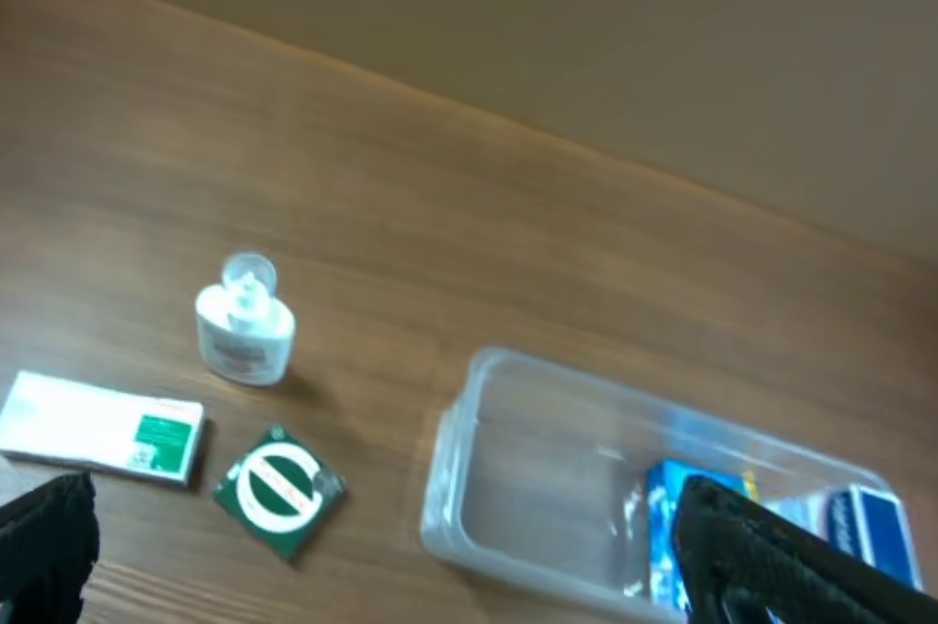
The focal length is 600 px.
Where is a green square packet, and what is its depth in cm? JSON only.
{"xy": [277, 493], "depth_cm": 39.0}
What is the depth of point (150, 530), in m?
0.39
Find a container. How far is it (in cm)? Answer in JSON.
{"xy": [536, 497], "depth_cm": 45.6}
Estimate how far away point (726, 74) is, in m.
0.56
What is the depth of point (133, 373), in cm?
43.2
